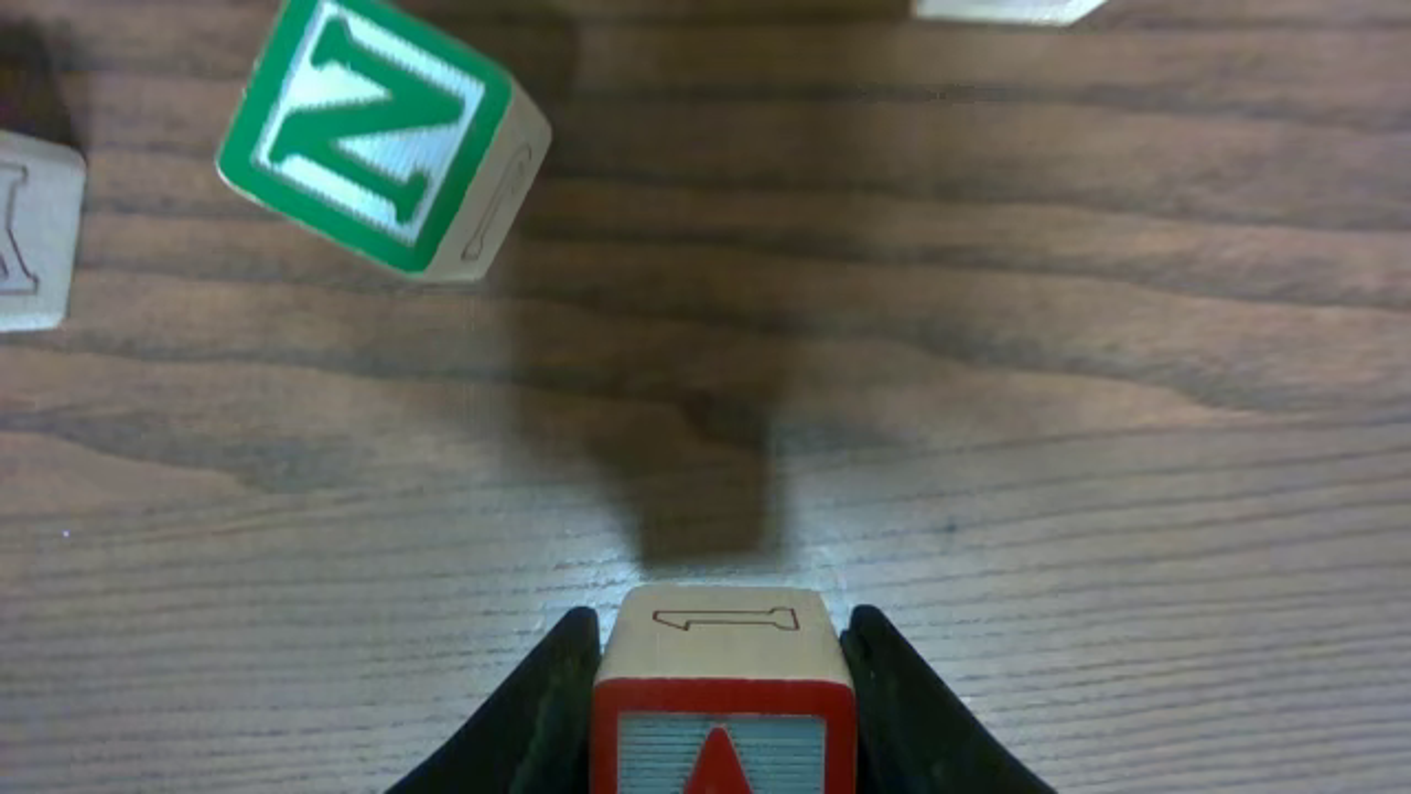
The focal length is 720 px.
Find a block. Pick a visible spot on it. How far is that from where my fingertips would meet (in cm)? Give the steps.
Where the fingertips would meet: at (703, 651), depth ≈ 9.5 cm
Block: at (722, 687), depth ≈ 7.5 cm
Forward = object depth - fingertip depth = 7.5 - 9.5 = -2.0 cm
Right of the fingertips ≈ 0.2 cm
Down from the fingertips ≈ -0.3 cm
Total distance = sqrt(forward^2 + right^2 + down^2) = sqrt((-2.0)^2 + 0.2^2 + (-0.3)^2) = 2.0 cm
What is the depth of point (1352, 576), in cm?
14.1
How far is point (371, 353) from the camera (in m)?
0.124
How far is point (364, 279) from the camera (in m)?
0.123
